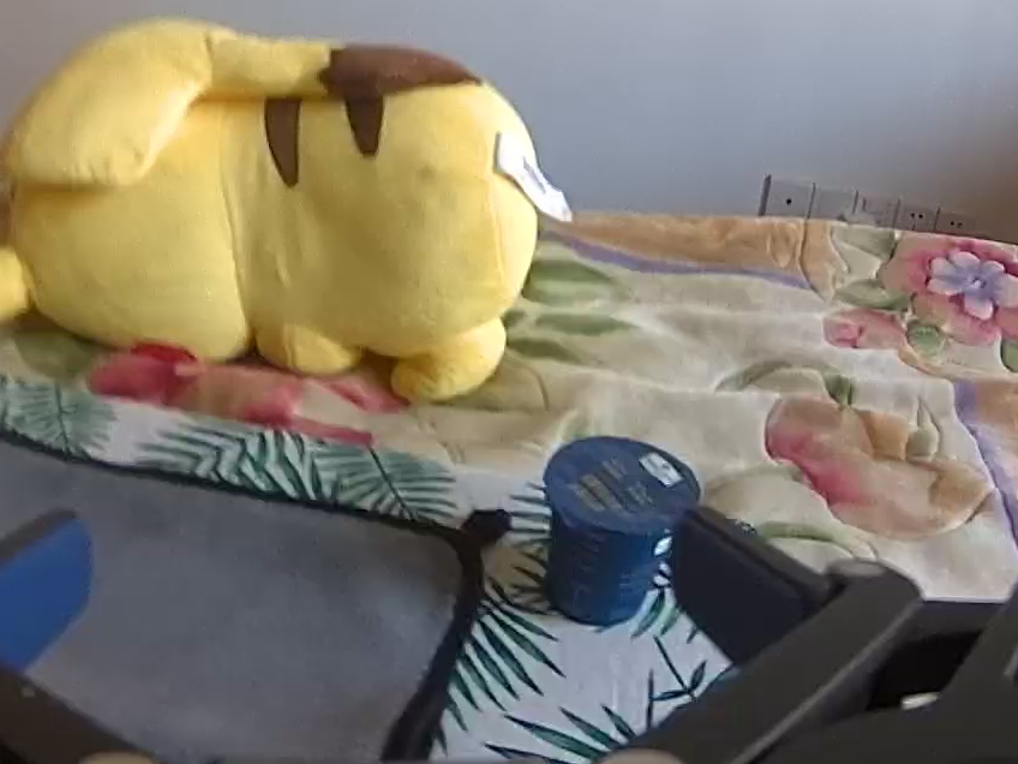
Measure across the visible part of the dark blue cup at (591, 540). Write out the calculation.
True span ≈ 8.1 cm
Edge pixels: (556, 608), (643, 443)
Span in the image = √((643 − 556)² + (608 − 443)²) = 187 px
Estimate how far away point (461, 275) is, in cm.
53.3
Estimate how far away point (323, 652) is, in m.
0.33
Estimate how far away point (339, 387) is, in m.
0.57
